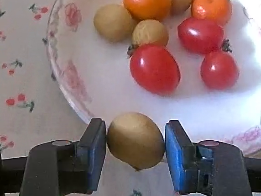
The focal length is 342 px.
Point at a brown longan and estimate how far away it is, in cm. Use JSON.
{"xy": [136, 141], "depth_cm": 13.7}
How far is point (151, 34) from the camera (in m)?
0.235
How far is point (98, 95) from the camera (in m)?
0.219
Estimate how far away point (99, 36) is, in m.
0.247
